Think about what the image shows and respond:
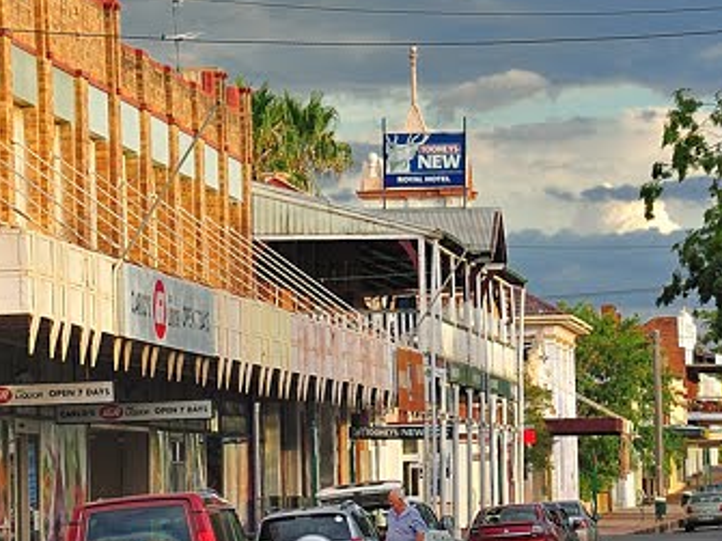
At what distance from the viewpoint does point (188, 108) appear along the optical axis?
59909 mm

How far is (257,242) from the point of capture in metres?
65.9

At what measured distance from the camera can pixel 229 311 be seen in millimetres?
43810

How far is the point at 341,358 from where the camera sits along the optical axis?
53621 mm

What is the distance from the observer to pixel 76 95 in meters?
49.3

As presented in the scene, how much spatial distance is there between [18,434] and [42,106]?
5542mm

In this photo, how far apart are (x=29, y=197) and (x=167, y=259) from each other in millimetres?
10164

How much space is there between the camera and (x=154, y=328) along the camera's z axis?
38.4 metres

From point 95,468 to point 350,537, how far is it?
17413 mm

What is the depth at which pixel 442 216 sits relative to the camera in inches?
3088

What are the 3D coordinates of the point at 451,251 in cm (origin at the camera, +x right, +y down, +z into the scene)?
(217, -47, 6748)

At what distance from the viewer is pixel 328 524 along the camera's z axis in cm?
3727

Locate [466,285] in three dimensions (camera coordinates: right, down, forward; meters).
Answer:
(2.74, 0.39, 73.09)

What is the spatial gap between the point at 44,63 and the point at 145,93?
9.28m

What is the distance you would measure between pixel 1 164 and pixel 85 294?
9674 mm

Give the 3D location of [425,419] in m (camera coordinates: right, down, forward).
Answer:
(1.51, 3.49, 66.05)

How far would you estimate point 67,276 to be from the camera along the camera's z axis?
33.5 m
